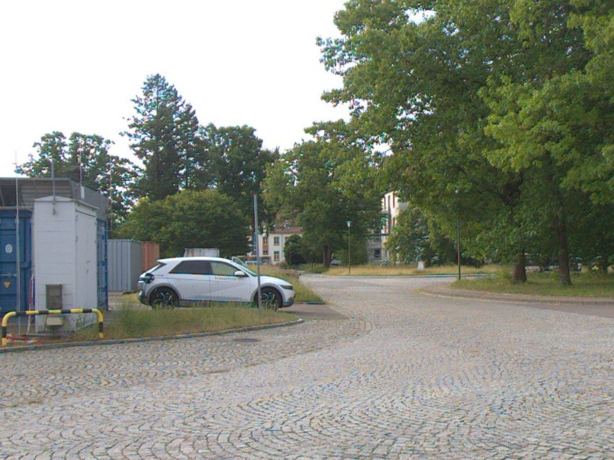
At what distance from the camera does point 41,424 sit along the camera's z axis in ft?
32.9

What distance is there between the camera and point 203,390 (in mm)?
12081

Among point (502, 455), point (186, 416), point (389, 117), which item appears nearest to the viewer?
point (502, 455)

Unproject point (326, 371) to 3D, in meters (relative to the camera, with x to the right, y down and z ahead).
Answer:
(0.28, 1.91, 13.74)

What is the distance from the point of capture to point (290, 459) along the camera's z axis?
24.8 feet

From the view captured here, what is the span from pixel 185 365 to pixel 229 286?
12517 millimetres

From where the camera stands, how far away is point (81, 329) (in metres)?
19.7

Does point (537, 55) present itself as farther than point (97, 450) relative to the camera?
Yes

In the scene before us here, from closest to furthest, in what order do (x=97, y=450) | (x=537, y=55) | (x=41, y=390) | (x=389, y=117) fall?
(x=97, y=450)
(x=41, y=390)
(x=537, y=55)
(x=389, y=117)

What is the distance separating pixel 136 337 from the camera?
20049mm

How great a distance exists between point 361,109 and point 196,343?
27.8m

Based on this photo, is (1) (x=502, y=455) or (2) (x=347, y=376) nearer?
(1) (x=502, y=455)

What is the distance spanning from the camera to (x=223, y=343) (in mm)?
20008

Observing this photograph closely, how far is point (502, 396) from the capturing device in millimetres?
10460

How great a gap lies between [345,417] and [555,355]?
657 cm

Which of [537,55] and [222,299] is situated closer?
[222,299]

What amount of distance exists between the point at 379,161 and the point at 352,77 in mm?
4016

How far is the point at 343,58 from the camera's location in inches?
1885

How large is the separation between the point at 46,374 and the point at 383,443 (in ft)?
28.8

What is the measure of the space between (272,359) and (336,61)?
32397 millimetres

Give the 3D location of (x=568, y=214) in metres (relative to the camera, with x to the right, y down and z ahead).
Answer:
(10.46, -0.62, 38.43)

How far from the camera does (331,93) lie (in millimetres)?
44695

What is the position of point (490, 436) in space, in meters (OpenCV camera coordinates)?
(1.60, 1.72, 8.38)
